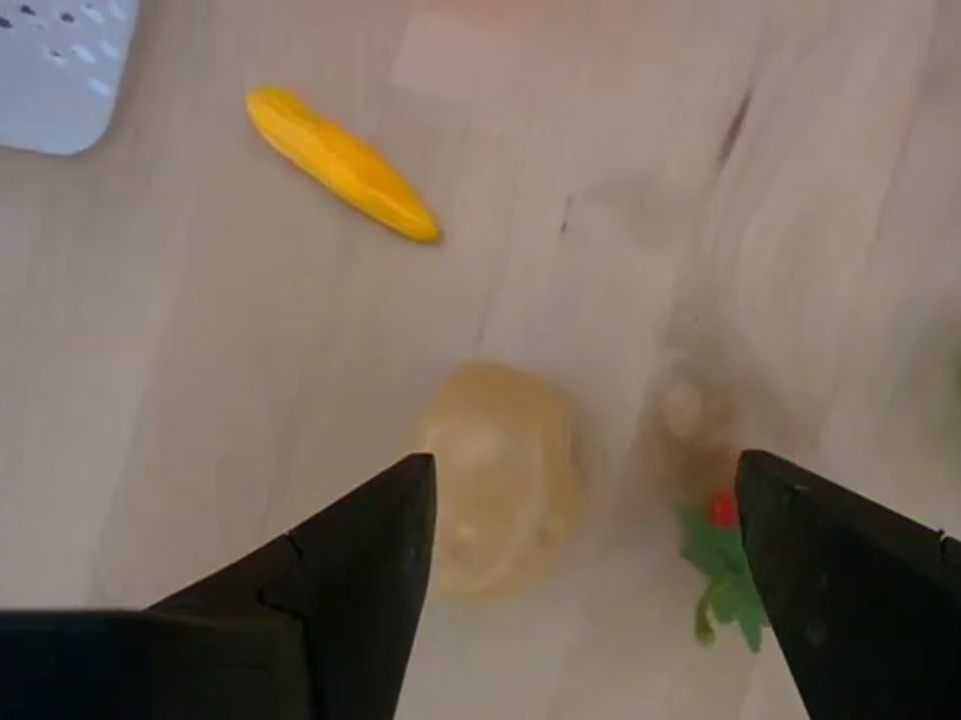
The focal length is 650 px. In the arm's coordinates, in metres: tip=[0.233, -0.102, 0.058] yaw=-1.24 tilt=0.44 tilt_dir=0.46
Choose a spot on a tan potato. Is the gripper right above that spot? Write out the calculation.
Tan potato: pixel (497, 419)
Spot straight below the gripper: (566, 465)
Error right in the image ≈ -0.015 m
Error up in the image ≈ 0.011 m
Image right, in the arm's axes = (cos(yaw), sin(yaw)) = (cos(-1.24), sin(-1.24)) = (0.325, -0.946)
Image up, in the arm's axes = (-sin(yaw), cos(yaw)) = (0.946, 0.325)
Move = error right · image right + error up · image up = -0.015 · (0.325, -0.946) + 0.011 · (0.946, 0.325) = (0.006, 0.018) m
New position = tip + move = (0.233, -0.102) + (0.006, 0.018) = (0.239, -0.084) m
Distance to move = √(0.006² + 0.018²) = 0.019 m
Lined up (within 0.02 m)? 0.019 < 0.02, so yes
